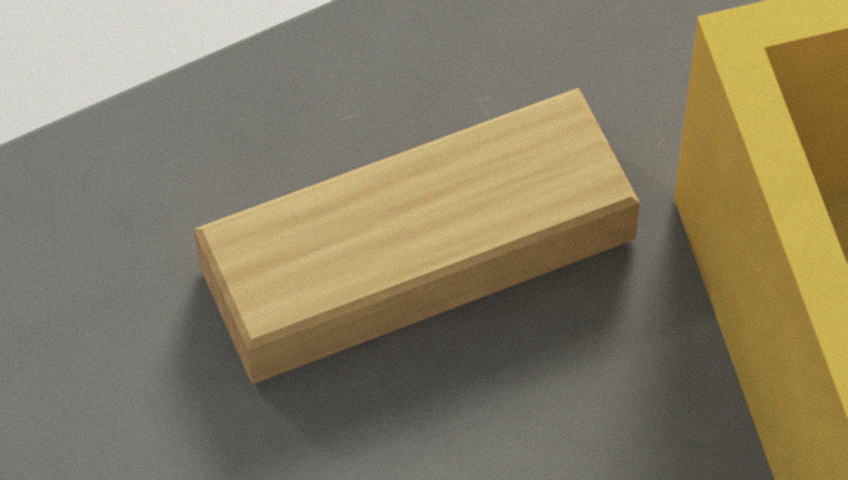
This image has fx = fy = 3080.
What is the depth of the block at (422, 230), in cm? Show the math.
Actual size ≈ 9.4 cm
Edges: (218, 308), (615, 158)
Apparent size = sqrt((615 - 218)^2 + (308 - 158)^2) = 424 px
Distance from the camera = focal length * actual size / apparent size = 3080 * 9.4 / 424 = 68.3 cm
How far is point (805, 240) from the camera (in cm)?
61.0
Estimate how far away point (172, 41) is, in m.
1.46
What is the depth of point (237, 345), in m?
0.68
